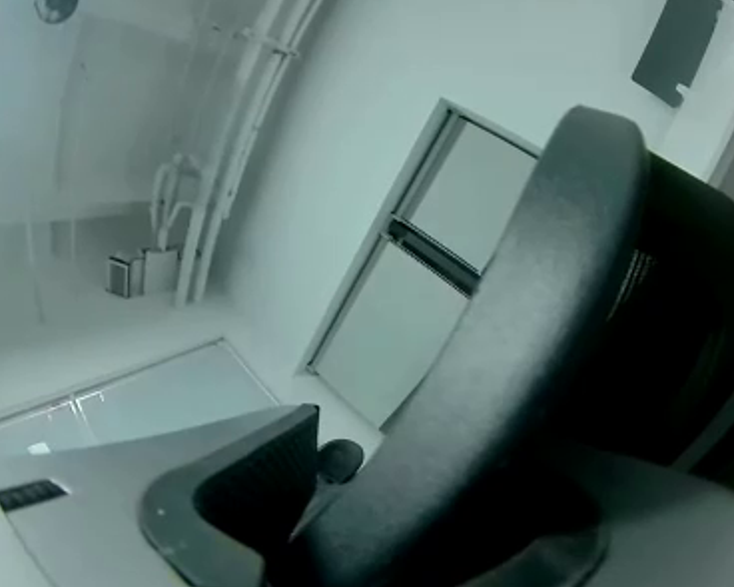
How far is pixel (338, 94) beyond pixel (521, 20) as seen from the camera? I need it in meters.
about 0.58 meters
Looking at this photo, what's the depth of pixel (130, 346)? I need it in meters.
about 1.79 meters
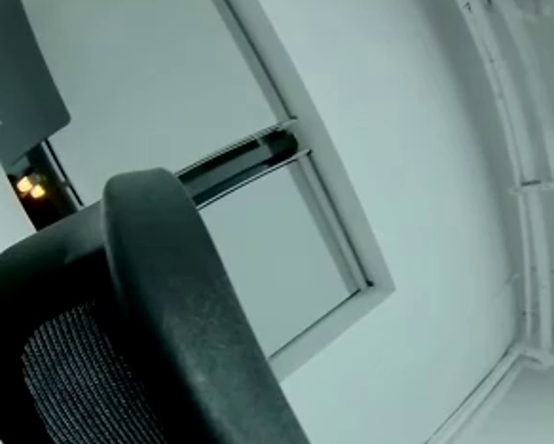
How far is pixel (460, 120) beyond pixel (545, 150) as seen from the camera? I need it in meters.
about 0.27 meters
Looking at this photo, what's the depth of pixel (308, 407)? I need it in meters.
about 0.97 meters
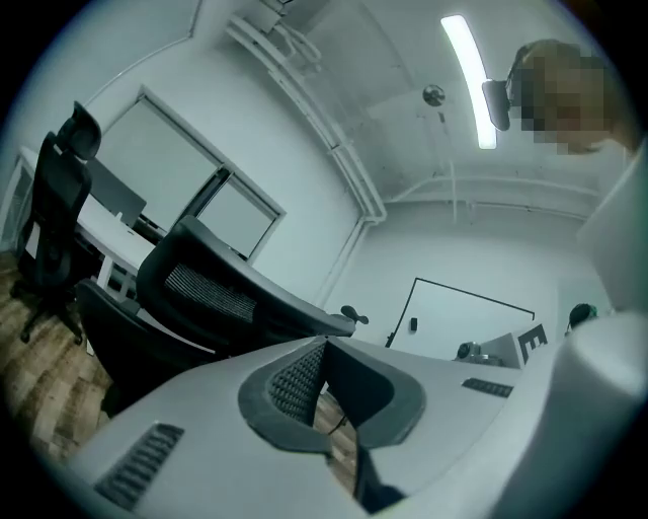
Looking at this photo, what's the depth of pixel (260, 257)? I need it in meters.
about 1.51 meters
